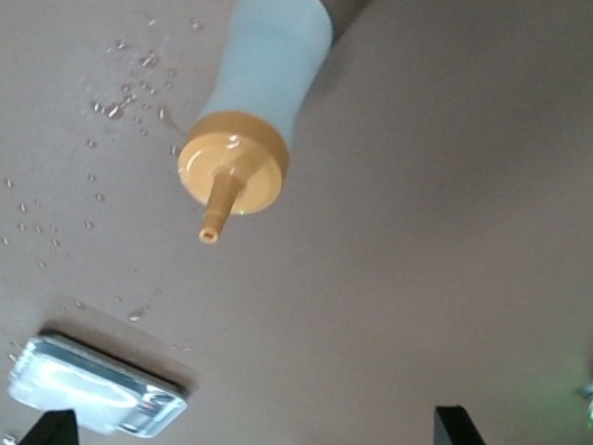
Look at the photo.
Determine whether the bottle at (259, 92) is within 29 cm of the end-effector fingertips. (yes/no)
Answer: Yes
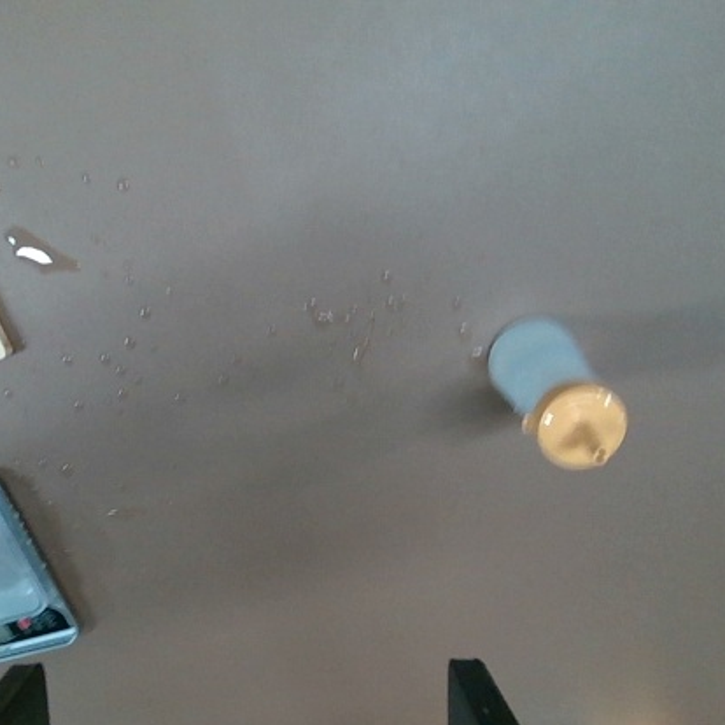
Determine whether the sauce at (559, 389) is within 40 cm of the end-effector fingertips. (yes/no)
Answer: Yes
